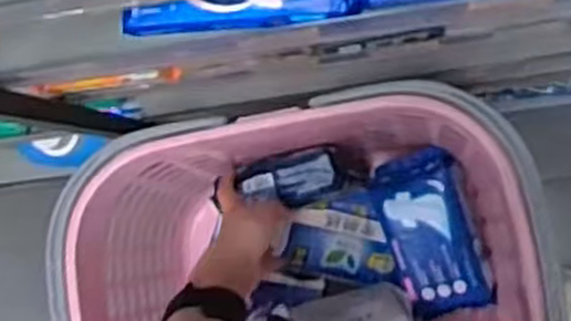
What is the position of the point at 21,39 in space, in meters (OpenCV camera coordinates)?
(-0.181, -0.083, 0.613)

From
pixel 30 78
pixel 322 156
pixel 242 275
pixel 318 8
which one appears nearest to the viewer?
pixel 318 8

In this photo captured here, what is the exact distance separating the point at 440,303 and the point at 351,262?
10.1 cm

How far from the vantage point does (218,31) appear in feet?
1.89

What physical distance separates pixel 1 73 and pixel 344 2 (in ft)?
0.80

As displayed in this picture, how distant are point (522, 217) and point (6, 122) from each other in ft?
1.75

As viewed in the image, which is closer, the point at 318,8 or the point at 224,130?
the point at 318,8

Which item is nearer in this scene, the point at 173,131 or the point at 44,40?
the point at 44,40

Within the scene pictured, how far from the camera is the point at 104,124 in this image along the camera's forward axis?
991mm

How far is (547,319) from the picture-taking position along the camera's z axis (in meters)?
0.68

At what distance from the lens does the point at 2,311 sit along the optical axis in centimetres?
173.8

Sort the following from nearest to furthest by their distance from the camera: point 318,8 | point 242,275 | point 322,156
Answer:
1. point 318,8
2. point 242,275
3. point 322,156

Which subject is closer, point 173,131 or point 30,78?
point 30,78

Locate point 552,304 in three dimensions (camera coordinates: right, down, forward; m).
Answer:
(0.209, 0.113, 0.683)

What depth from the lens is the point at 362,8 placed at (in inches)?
22.15

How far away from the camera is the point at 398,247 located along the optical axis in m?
0.87

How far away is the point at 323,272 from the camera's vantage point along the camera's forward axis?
908 millimetres

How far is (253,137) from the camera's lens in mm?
871

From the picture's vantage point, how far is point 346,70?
85.8 centimetres

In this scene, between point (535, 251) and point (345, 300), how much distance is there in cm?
25.7

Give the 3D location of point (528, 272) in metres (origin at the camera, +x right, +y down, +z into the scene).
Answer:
(0.192, 0.089, 0.690)

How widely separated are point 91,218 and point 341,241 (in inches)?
10.41

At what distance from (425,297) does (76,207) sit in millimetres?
351
